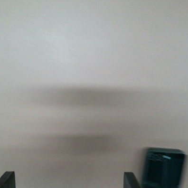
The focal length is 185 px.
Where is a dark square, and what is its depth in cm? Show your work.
Position in the image: (163, 170)
Edge pixels: (143, 168), (182, 173)
Span in the image = √((182 − 143)² + (173 − 168)²) = 39 px
Physical span ≈ 6.9 cm
Depth = focal length × physical span ÷ span in the image = 185 × 6.9 ÷ 39 = 32.7 cm
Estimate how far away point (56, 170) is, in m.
0.330
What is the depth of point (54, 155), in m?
0.324
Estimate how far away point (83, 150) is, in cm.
32.2
